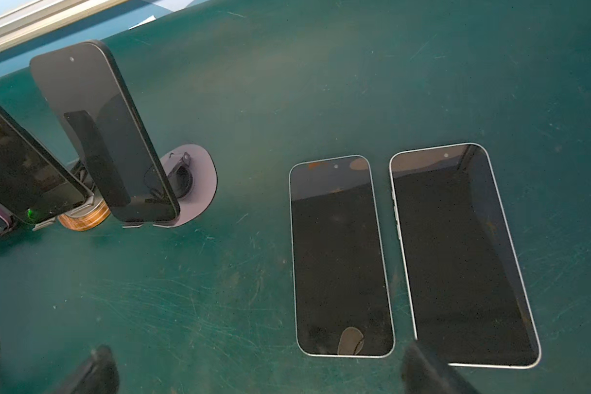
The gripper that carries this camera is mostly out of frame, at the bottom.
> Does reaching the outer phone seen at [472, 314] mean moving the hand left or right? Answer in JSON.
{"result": "right"}
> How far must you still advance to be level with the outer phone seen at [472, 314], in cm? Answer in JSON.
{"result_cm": 9.8}
